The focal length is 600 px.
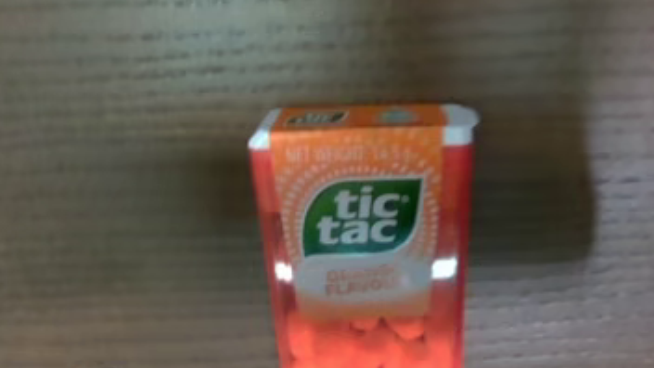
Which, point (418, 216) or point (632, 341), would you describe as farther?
point (632, 341)

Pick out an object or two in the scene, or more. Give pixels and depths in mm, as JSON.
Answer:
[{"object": "orange box", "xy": [368, 268], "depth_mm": 108}, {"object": "desk", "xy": [34, 134], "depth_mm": 121}]

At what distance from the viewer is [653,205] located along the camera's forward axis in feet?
0.387

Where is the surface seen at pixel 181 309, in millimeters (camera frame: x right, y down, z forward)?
(-31, 27, 134)

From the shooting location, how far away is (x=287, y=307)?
114mm

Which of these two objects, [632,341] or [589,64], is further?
[632,341]

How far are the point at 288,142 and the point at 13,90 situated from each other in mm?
54

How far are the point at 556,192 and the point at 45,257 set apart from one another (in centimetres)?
10.6

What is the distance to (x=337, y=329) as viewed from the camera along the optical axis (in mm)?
114

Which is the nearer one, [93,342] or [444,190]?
[444,190]

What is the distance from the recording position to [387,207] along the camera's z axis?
0.104 meters

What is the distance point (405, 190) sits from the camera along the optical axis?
102 millimetres

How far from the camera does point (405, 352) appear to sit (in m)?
0.116

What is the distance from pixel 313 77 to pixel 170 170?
0.112 ft

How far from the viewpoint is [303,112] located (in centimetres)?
11.5

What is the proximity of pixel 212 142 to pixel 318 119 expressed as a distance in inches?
0.94

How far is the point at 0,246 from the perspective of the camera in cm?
13.1

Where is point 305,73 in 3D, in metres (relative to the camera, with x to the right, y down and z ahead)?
(-0.004, -0.020, 0.113)
